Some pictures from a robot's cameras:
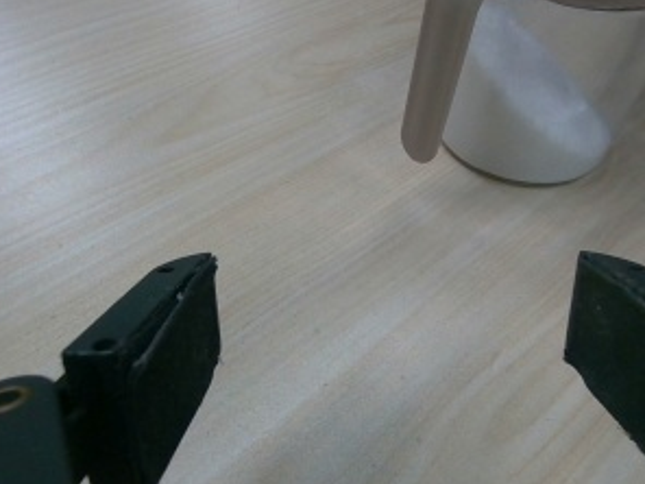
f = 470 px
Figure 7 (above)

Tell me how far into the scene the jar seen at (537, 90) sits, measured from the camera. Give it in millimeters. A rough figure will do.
164 mm
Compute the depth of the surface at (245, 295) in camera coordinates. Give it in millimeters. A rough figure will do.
164 mm
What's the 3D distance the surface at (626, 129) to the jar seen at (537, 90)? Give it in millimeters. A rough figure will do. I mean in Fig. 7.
90 mm
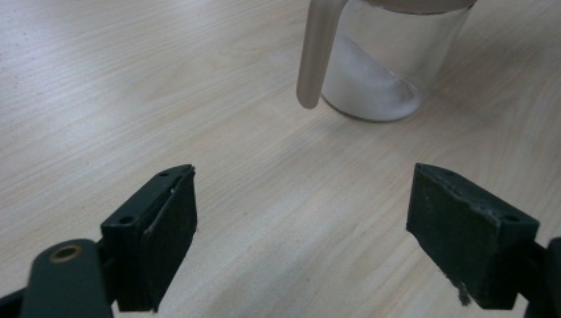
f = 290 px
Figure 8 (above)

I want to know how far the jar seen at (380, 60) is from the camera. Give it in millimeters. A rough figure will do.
166 mm
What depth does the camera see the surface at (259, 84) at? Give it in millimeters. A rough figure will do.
222 mm
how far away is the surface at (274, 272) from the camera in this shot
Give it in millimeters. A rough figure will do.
134 mm
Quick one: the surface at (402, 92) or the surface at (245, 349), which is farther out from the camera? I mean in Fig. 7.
The surface at (402, 92)
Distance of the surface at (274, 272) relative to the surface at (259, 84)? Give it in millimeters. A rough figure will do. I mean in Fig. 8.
142 mm
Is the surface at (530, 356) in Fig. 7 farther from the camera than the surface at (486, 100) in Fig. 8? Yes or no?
No
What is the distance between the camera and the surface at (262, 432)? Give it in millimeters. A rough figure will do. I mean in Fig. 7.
135 mm
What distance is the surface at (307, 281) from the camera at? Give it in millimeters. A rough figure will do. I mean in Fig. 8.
132 mm
